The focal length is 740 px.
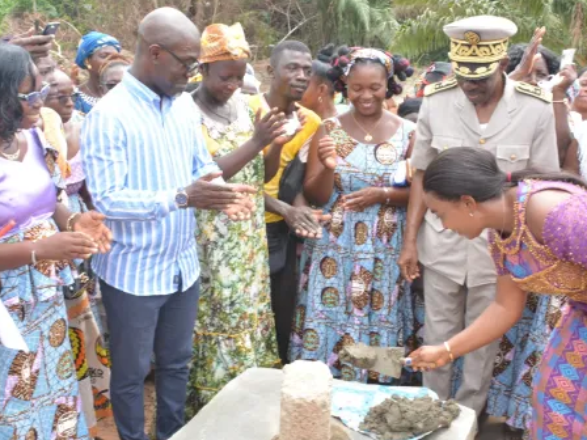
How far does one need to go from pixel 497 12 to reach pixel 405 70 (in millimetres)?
9164

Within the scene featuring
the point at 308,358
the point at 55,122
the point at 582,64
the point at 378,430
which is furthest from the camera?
the point at 582,64

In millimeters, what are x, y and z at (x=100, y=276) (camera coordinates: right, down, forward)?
(-836, 247, 3202)

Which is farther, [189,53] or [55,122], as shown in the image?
[55,122]

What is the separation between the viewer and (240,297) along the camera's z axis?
12.4 ft

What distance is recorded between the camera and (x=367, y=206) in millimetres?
4019

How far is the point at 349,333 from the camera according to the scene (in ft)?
13.8

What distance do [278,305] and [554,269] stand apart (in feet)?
7.06

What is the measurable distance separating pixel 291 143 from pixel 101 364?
161cm

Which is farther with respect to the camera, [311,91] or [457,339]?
[311,91]

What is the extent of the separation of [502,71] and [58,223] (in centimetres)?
225

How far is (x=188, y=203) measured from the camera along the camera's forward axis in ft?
9.88

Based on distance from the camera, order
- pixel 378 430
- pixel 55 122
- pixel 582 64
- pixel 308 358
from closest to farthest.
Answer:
pixel 378 430 → pixel 55 122 → pixel 308 358 → pixel 582 64

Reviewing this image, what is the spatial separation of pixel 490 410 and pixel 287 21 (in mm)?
16210

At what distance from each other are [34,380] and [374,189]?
76.1 inches

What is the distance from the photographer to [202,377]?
12.7 feet

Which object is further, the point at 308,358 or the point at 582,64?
the point at 582,64

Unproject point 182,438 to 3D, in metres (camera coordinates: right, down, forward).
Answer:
(-0.43, 0.85, 2.86)

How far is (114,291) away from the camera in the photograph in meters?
3.19

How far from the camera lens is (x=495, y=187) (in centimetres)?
268

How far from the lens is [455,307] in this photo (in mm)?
3757

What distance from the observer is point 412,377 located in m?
4.43

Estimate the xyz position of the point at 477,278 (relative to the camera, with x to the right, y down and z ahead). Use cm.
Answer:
(90, 29, 363)
